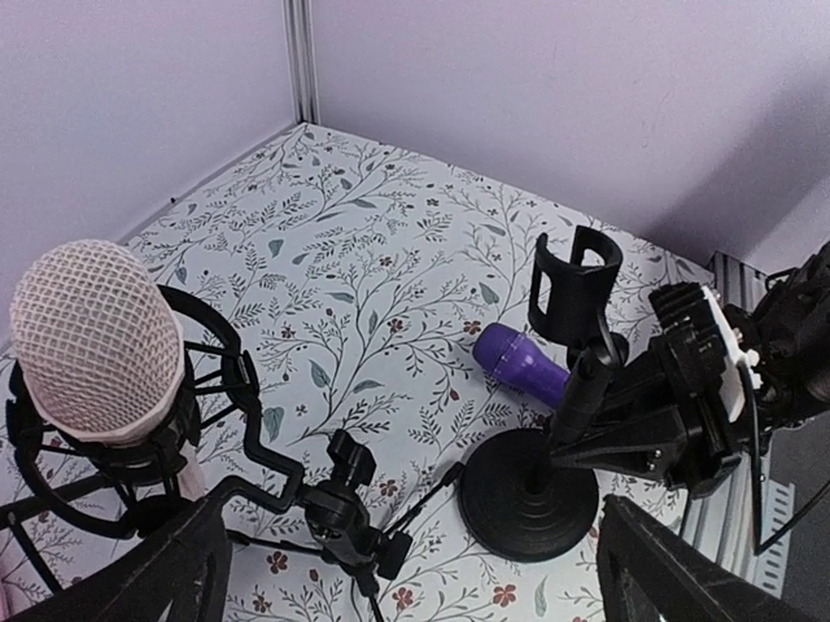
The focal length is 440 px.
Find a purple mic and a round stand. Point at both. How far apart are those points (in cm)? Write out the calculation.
Purple mic: pixel (519, 363), depth ≈ 35.9 cm
Round stand: pixel (525, 499), depth ≈ 30.7 cm
Gap across the image ≈ 10.0 cm
Depth gap = 35.9 - 30.7 = 5.2 cm
Distance = √(gap across the image² + depth gap²) = √(10.0² + 5.2²) = 11.3 cm
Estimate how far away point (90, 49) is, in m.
0.364
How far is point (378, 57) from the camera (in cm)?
62.2
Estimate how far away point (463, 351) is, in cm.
41.4
